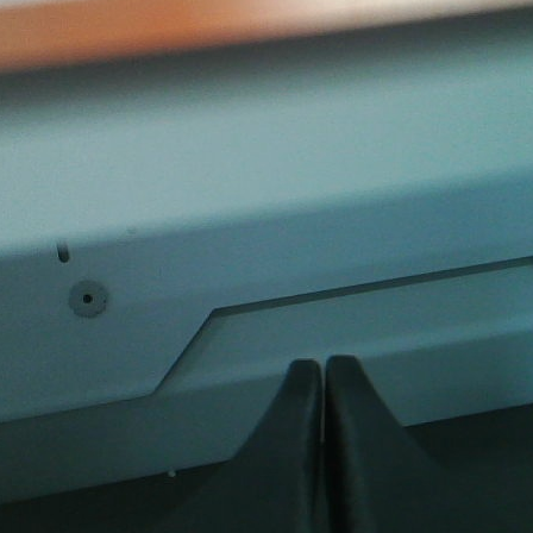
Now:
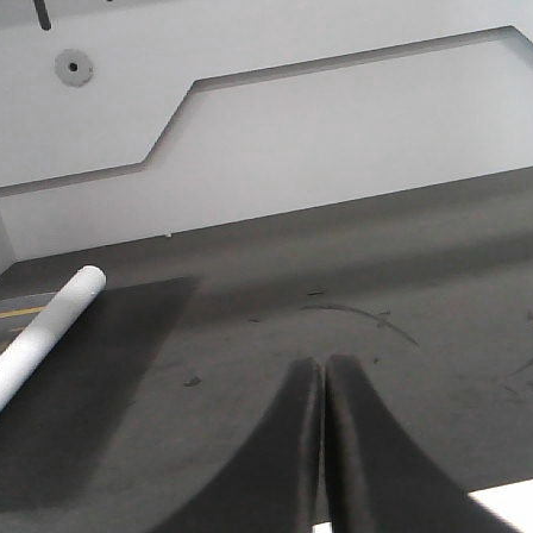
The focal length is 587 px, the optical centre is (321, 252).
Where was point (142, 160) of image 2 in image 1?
[151, 392]
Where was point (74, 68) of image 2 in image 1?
[88, 299]
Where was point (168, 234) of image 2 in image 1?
[171, 473]
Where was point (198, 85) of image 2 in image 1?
[216, 313]
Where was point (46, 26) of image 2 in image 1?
[65, 258]
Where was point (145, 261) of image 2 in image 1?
[143, 519]
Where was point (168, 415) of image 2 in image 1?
out of view
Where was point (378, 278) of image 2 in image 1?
out of view
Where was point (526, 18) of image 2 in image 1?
out of view
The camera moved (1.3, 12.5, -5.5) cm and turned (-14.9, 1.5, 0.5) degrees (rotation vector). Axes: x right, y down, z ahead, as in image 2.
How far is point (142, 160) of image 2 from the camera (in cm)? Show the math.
In image 1: (151, 392)
Lens distortion: small
With the camera's turn undone = (151, 392) rotated by (14.9, -1.5, -0.5) degrees = (140, 239)
Parallax in y = 239 - 160 = 79 px
Pixels from centre = 239 - 252 = -13 px
Depth = (focal length * move down - pixels from centre * move ahead) / parallax = (587 * 12.5 - (-13) * (-5.5)) / 79 = (7337.5 - 71.5) / 79 = 7266 / 79 = 92.0 cm
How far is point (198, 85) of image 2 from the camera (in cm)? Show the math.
In image 1: (216, 313)
Lens distortion: small
With the camera's turn undone = (216, 313) rotated by (14.9, -1.5, -0.5) degrees = (199, 160)
Parallax in y = 160 - 85 = 75 px
Pixels from centre = 160 - 252 = -92 px
Depth = (focal length * move down - pixels from centre * move ahead) / parallax = (587 * 12.5 - (-92) * (-5.5)) / 75 = (7337.5 - 506) / 75 = 6831.5 / 75 = 91.1 cm
